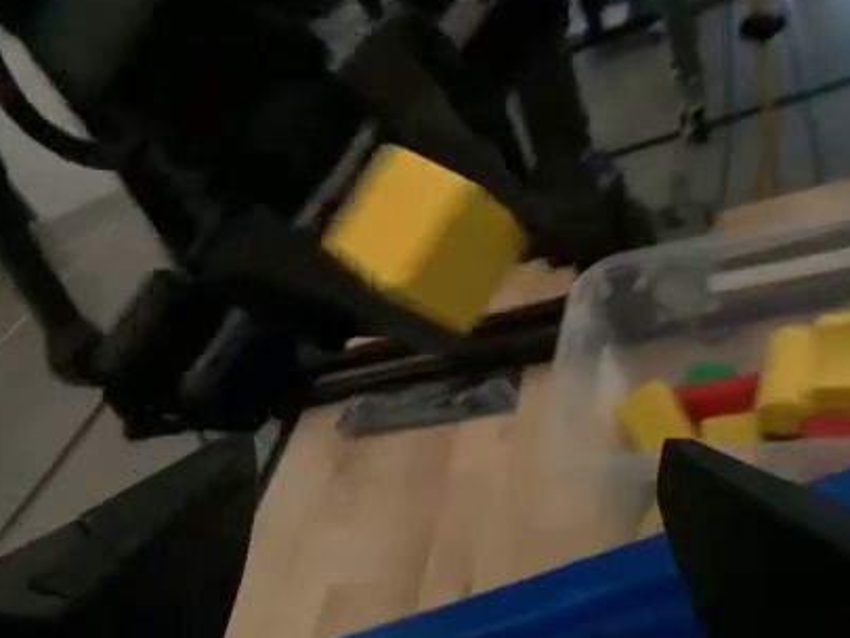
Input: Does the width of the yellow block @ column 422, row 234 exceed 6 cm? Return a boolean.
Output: False
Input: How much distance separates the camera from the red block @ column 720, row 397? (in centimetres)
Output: It's roughly 42.6 cm from the lens.
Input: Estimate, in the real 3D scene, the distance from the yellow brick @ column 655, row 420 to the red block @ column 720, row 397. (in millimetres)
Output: Approximately 42 mm.
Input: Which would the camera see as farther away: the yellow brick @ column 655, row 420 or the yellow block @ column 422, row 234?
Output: The yellow brick is further.
